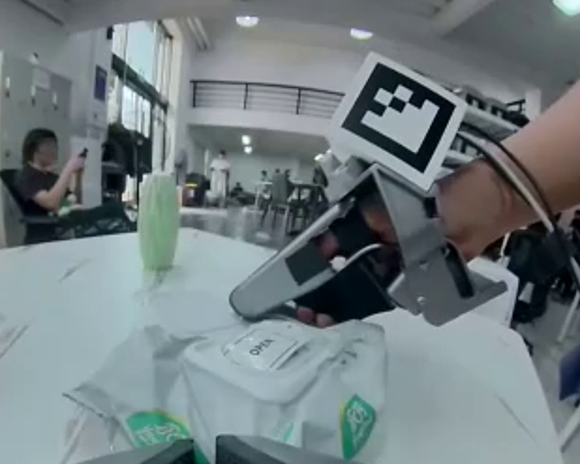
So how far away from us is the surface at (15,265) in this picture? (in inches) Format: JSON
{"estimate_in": 10.7}
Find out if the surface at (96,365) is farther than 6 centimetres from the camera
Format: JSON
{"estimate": true}
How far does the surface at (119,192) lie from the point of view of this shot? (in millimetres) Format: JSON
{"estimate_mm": 3585}
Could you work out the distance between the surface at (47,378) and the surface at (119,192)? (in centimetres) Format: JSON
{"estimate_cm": 417.9}
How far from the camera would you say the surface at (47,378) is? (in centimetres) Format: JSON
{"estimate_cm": 11.4}
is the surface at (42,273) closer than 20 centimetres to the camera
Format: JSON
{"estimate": false}
